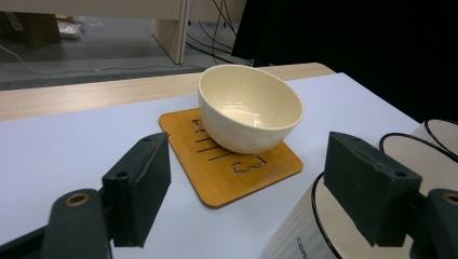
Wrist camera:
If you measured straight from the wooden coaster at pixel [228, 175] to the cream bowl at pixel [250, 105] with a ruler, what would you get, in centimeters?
roughly 10.8 centimeters
